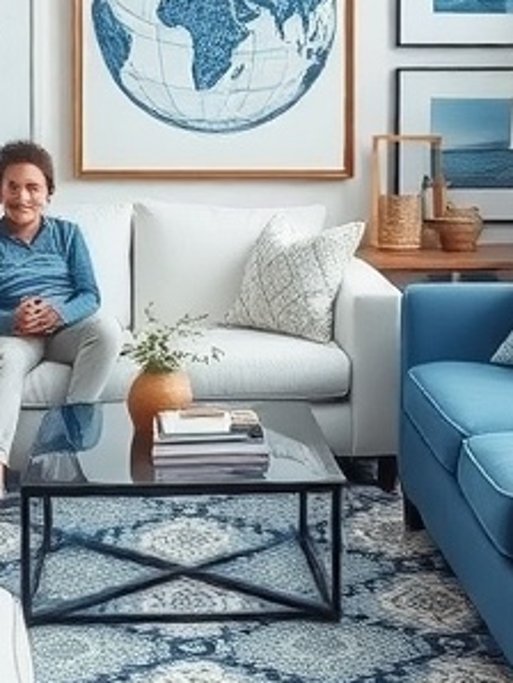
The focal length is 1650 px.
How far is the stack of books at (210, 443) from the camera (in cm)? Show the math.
Endpoints: (150, 446), (269, 447)
Real size ≈ 25.9 cm
Size in pixels = √((269 − 150)² + (447 − 446)²) = 119 px
Depth = focal length × real size / size in pixels = 1650 × 25.9 / 119 = 359.1 cm
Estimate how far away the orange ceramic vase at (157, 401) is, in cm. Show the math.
Endpoints: (147, 370), (147, 442)
Real size ≈ 17.0 cm
Size in pixels = 442 − 370 = 72 px
Depth = focal length × real size / size in pixels = 1650 × 17.0 / 72 = 389.6 cm
